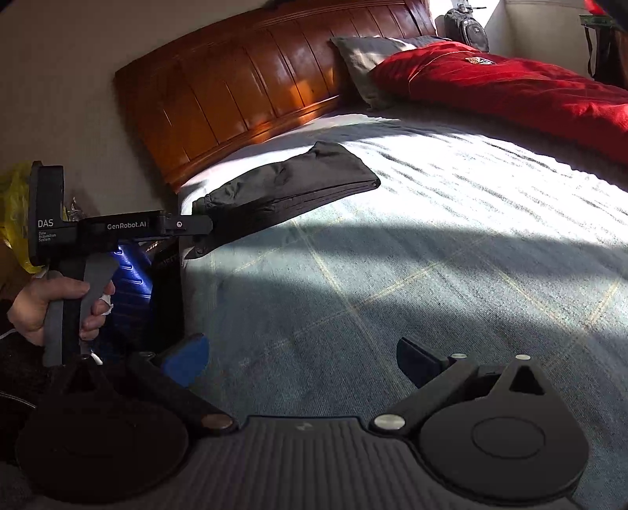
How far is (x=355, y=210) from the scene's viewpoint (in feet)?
1.361

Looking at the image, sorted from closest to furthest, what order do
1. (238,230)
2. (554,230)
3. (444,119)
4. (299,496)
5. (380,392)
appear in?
(299,496) < (380,392) < (554,230) < (238,230) < (444,119)

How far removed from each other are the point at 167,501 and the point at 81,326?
262mm

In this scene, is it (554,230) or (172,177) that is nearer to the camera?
(554,230)

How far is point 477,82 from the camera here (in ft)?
1.806

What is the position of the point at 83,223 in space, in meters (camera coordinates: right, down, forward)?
(-0.182, -0.038, 0.187)

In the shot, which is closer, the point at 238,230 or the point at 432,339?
the point at 432,339

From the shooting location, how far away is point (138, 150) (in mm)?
988

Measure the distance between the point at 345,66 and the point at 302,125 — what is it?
34.9cm

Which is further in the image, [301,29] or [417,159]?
[301,29]

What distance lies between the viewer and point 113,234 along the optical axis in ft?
0.636

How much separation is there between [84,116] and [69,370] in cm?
128.0

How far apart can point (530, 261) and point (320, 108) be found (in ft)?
3.529

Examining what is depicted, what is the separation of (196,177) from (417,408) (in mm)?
1051

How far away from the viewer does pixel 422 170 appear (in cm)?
45.4

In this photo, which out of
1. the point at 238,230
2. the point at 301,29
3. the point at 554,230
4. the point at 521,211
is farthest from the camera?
the point at 301,29

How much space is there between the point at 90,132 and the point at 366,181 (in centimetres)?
113.2

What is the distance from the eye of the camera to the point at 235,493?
38 millimetres

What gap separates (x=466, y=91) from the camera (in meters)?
0.574

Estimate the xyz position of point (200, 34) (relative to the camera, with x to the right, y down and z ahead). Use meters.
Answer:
(-0.401, -0.906, 0.796)

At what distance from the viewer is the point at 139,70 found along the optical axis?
78.0 cm

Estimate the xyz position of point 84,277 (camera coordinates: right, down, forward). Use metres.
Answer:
(-0.201, 0.007, 0.212)

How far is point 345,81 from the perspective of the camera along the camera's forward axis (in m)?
1.044
